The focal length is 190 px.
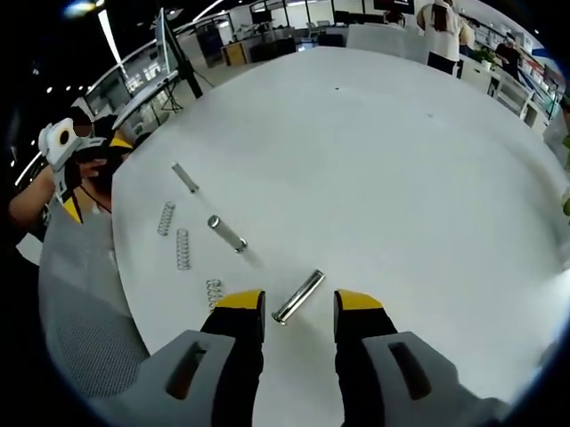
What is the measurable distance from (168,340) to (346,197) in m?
0.269

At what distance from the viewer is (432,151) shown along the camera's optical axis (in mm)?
219

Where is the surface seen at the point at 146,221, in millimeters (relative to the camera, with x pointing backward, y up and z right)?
(-251, -19, -250)

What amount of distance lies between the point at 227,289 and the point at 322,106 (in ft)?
1.134

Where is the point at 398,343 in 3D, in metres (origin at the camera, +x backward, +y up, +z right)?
(-0.049, -0.051, 0.040)

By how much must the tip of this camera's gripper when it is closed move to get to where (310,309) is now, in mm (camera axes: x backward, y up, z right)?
(-24, -25, 11)

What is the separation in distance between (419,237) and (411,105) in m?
0.311

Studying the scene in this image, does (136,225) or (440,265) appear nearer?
(440,265)

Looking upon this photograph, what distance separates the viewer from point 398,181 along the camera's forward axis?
0.202m

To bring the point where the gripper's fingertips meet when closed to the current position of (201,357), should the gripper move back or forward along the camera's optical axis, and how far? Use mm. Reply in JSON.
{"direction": "back", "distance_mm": 78}

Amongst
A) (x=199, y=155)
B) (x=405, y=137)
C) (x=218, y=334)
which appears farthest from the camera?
(x=199, y=155)

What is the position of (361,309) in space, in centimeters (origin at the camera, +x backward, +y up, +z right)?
(-8.0, -4.9, 3.4)

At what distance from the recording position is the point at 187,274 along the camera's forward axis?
0.187 meters

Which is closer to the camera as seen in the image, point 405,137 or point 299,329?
point 299,329

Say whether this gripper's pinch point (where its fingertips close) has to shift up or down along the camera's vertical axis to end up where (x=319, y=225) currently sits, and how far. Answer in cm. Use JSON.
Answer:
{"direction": "up", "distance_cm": 4.6}

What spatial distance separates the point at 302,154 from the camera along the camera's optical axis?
25.5 cm

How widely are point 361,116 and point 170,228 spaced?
358mm

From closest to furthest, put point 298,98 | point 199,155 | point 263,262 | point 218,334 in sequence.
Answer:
point 218,334
point 263,262
point 199,155
point 298,98

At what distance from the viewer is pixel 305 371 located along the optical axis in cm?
11.7

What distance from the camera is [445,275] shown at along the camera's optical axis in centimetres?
13.3

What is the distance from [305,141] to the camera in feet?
0.886

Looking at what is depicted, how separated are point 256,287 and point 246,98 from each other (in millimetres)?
456

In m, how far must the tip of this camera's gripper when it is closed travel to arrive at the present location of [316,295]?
0.037

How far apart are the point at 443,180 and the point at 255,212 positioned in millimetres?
250

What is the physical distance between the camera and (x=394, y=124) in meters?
0.264

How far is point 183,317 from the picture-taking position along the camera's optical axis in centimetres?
15.8

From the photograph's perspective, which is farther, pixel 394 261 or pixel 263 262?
pixel 263 262
